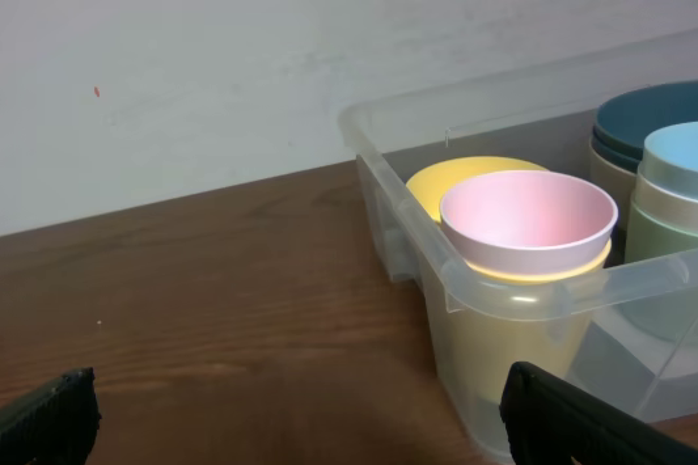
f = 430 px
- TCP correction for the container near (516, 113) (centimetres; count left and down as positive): -20.1, -0.5
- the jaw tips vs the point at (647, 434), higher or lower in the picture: higher
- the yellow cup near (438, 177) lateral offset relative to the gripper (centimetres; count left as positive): -13.4
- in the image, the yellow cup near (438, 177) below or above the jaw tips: above
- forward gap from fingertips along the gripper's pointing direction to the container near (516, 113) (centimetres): 31.7
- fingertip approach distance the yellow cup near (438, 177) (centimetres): 30.3
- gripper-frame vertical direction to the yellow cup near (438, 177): down
